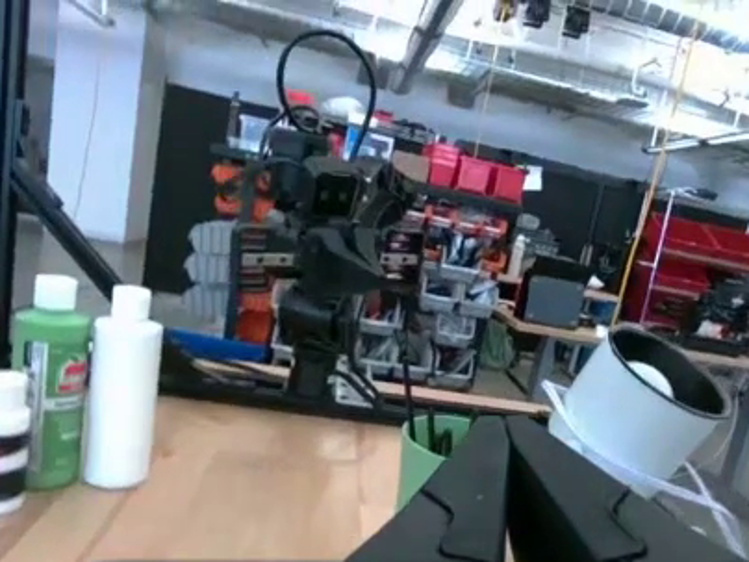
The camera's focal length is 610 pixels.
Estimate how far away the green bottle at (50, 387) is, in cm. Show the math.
Real span ~ 16.4 cm
Endpoints: (50, 275), (50, 486)
Span in the image = 486 - 275 = 211 px
Depth = focal length * real span / span in the image = 610 * 16.4 / 211 = 47.4 cm
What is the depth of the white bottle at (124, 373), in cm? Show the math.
Real span ~ 16.5 cm
Endpoints: (115, 489), (131, 285)
Span in the image = sqrt((131 - 115)**2 + (489 - 285)**2) = 205 px
Depth = focal length * real span / span in the image = 610 * 16.5 / 205 = 49.1 cm
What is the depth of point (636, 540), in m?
0.06
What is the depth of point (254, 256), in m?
0.50
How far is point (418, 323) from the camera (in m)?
2.36
